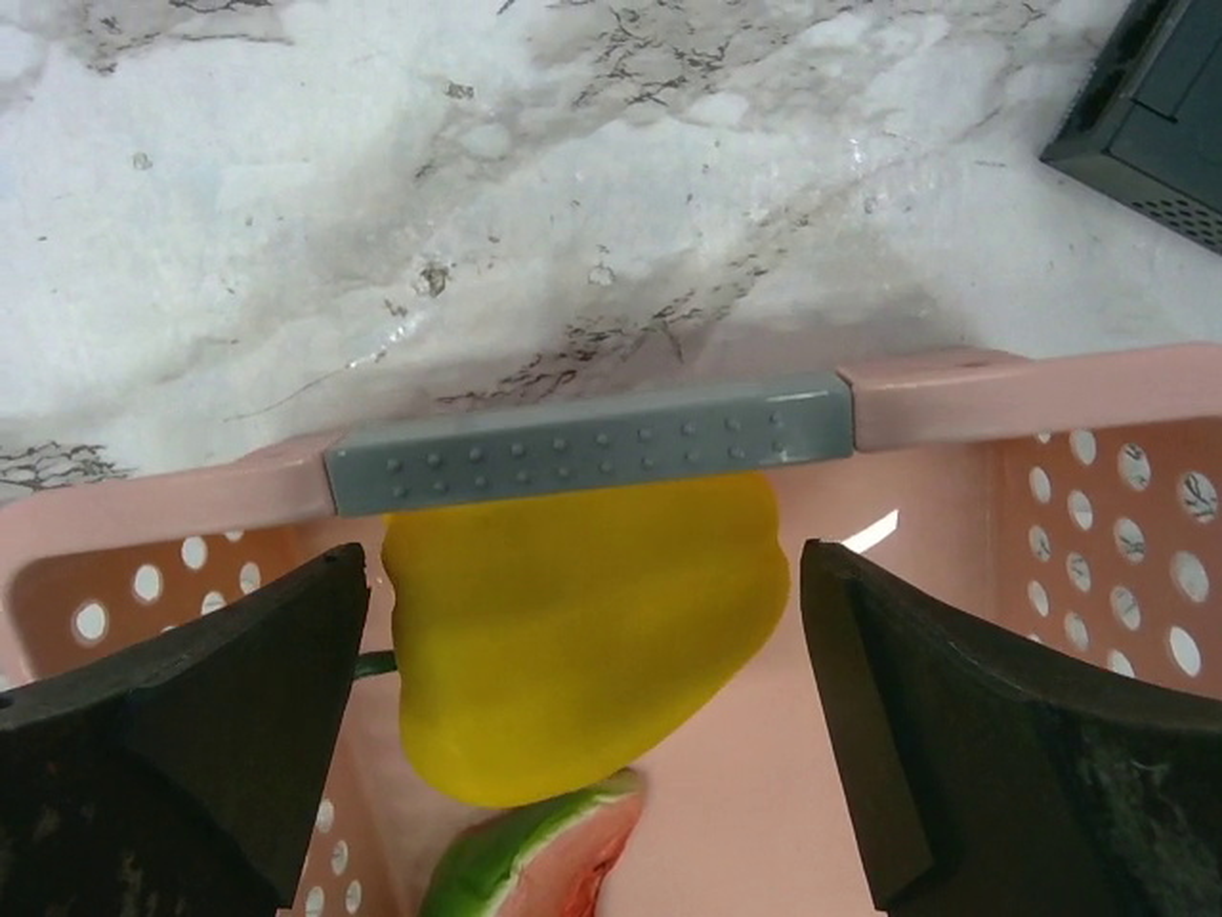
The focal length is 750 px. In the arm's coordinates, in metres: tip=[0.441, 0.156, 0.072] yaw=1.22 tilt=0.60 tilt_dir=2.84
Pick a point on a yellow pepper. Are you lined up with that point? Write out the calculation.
Yellow pepper: pixel (569, 625)
Spot straight below the gripper: (587, 562)
Gap right in the image ≈ -0.004 m
Gap up in the image ≈ -0.008 m
Image right, in the arm's axes = (cos(yaw), sin(yaw)) = (cos(1.22), sin(1.22)) = (0.344, 0.939)
Image up, in the arm's axes = (-sin(yaw), cos(yaw)) = (-0.939, 0.344)
Move = gap right * image right + gap up * image up = -0.004 * (0.344, 0.939) + (-0.008) * (-0.939, 0.344) = (0.006, -0.007) m
New position = tip + move = (0.441, 0.156) + (0.006, -0.007) = (0.447, 0.149) m
Length of the move = sqrt(0.006^2 + (-0.007)^2) = 0.009 m
Lined up (within 0.02 m)? 0.009 < 0.02, so yes
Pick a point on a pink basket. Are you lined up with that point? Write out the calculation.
Pink basket: pixel (1041, 495)
Spot straight below the gripper: (587, 562)
Gap right in the image ≈ 0.103 m
Gap up in the image ≈ 0.004 m
Image right, in the arm's axes = (cos(yaw), sin(yaw)) = (cos(1.22), sin(1.22)) = (0.344, 0.939)
Image up, in the arm's axes = (-sin(yaw), cos(yaw)) = (-0.939, 0.344)
Move = gap right * image right + gap up * image up = 0.103 * (0.344, 0.939) + 0.004 * (-0.939, 0.344) = (0.032, 0.098) m
New position = tip + move = (0.441, 0.156) + (0.032, 0.098) = (0.473, 0.254) m
Length of the move = sqrt(0.032^2 + 0.098^2) = 0.103 m
Lined up (within 0.02 m)? 0.103 >= 0.02, so no
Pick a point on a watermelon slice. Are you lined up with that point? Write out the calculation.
Watermelon slice: pixel (537, 860)
Spot straight below the gripper: (587, 562)
Gap right in the image ≈ -0.020 m
Gap up in the image ≈ -0.103 m
Image right, in the arm's axes = (cos(yaw), sin(yaw)) = (cos(1.22), sin(1.22)) = (0.344, 0.939)
Image up, in the arm's axes = (-sin(yaw), cos(yaw)) = (-0.939, 0.344)
Move = gap right * image right + gap up * image up = -0.020 * (0.344, 0.939) + (-0.103) * (-0.939, 0.344) = (0.090, -0.054) m
New position = tip + move = (0.441, 0.156) + (0.090, -0.054) = (0.531, 0.102) m
Length of the move = sqrt(0.090^2 + (-0.054)^2) = 0.105 m
Lined up (within 0.02 m)? 0.105 >= 0.02, so no
